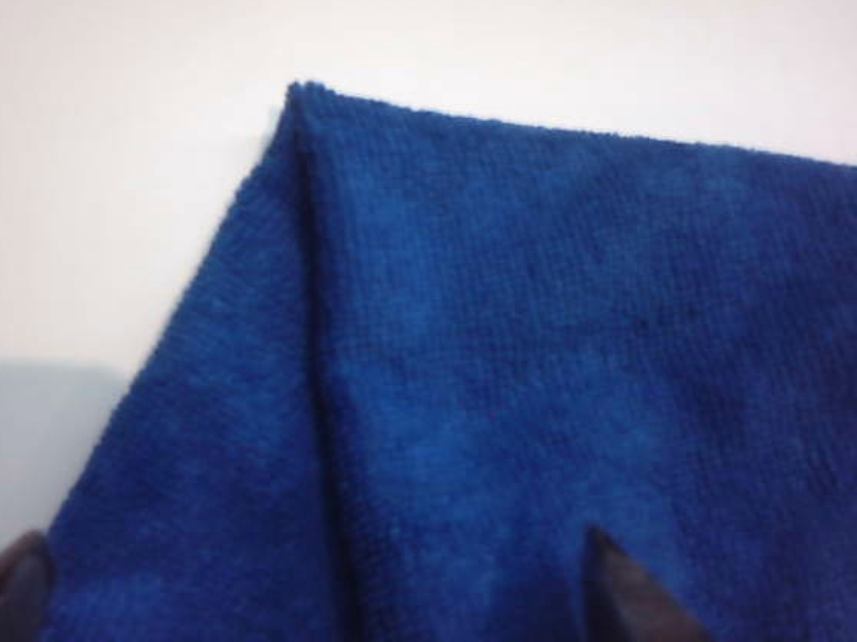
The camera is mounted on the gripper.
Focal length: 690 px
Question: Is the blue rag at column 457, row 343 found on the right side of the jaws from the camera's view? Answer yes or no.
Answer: Yes.

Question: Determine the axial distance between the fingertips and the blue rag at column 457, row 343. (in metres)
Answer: Approximately 0.040 m.

